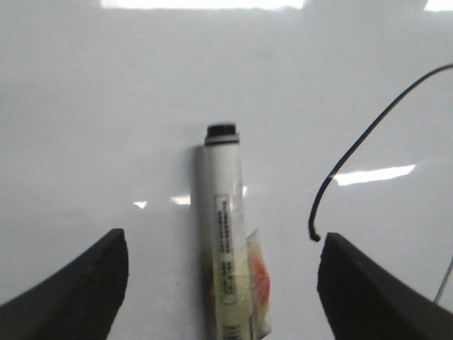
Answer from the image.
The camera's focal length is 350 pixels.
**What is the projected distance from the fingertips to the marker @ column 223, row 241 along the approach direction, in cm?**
3

